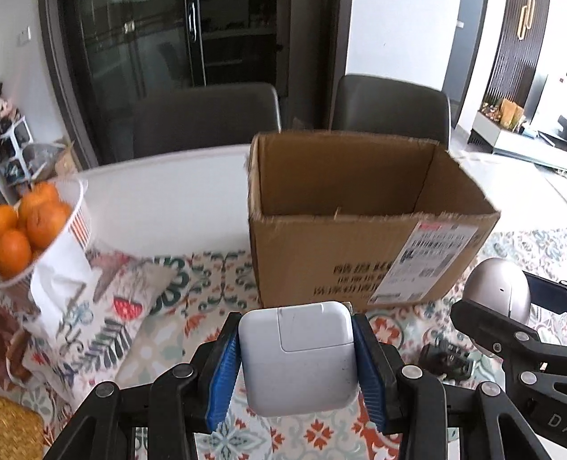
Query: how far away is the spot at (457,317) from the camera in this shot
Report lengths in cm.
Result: 12.1 centimetres.
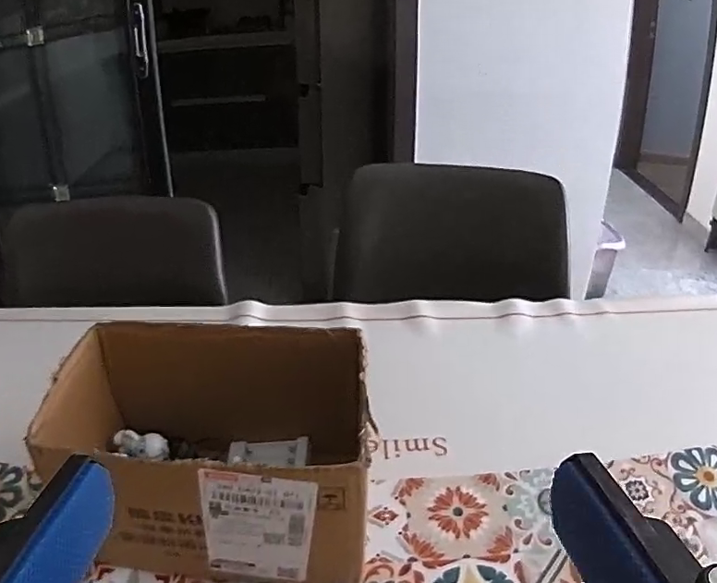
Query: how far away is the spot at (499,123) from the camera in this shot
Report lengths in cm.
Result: 149.1 centimetres.
